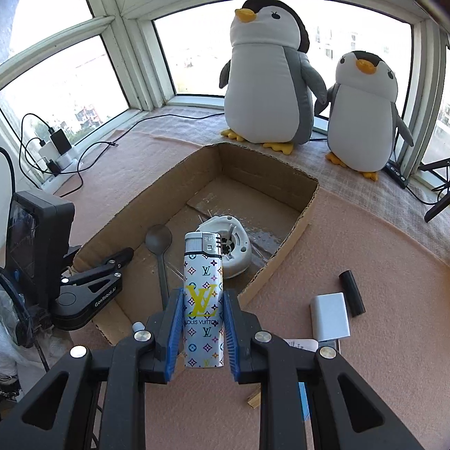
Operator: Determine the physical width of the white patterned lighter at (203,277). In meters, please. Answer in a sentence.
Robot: The white patterned lighter at (203,277) is approximately 0.021m in width.
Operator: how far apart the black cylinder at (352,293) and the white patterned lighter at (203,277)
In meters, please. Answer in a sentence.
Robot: Measured in 3D, the distance from the black cylinder at (352,293) to the white patterned lighter at (203,277) is 0.175m.
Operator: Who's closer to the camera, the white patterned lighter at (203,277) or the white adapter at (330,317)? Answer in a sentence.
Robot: Comparing the white patterned lighter at (203,277) with the white adapter at (330,317), the nearer to the camera is the white patterned lighter.
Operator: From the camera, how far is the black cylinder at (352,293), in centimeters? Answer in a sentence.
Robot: The z-distance from the camera to the black cylinder at (352,293) is 18.0cm.
